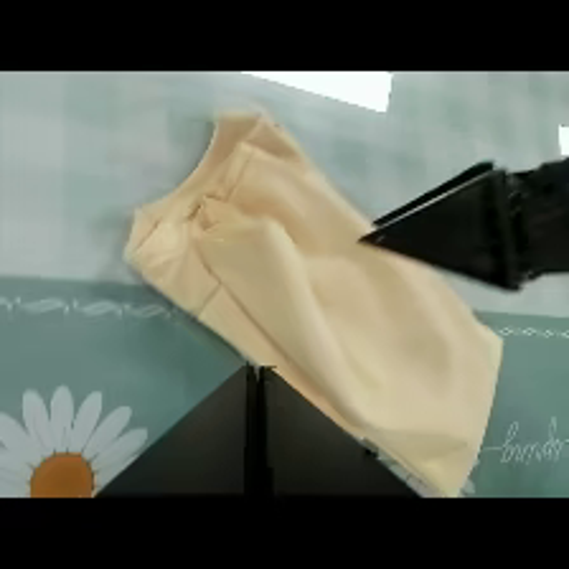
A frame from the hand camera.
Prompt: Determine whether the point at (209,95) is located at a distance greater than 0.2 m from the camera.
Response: Yes.

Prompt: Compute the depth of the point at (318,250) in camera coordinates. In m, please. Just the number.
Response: 0.507

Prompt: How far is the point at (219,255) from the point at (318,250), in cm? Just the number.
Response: 9.4

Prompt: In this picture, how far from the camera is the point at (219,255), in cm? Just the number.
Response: 45.5

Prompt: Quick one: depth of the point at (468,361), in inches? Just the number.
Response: 22.2

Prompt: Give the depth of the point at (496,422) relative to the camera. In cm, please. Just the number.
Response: 58.3

